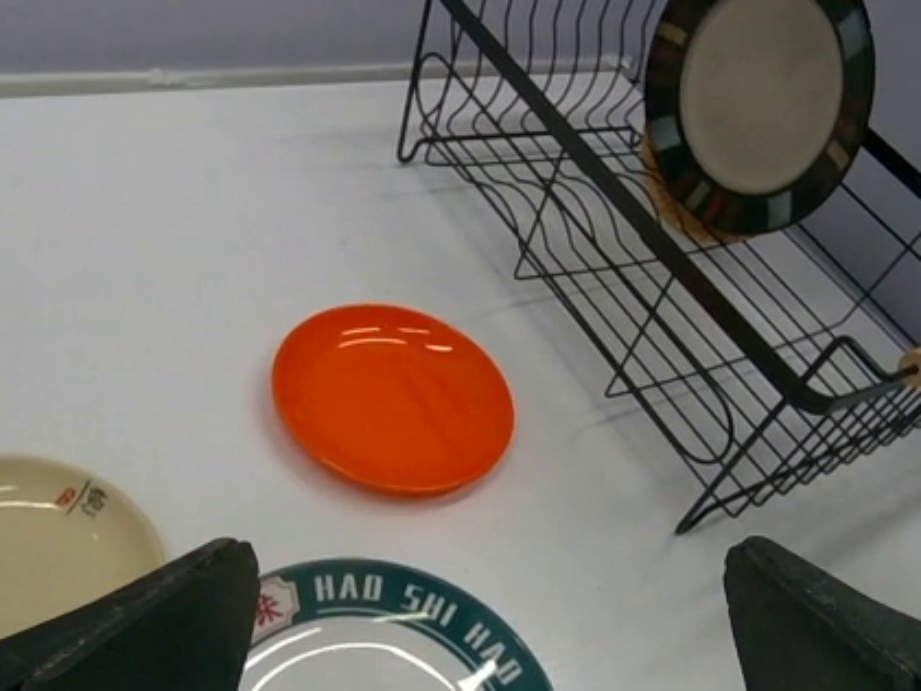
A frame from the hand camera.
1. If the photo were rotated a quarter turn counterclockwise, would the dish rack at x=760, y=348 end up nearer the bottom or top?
top
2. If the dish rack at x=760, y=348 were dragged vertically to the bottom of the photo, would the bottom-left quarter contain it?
no
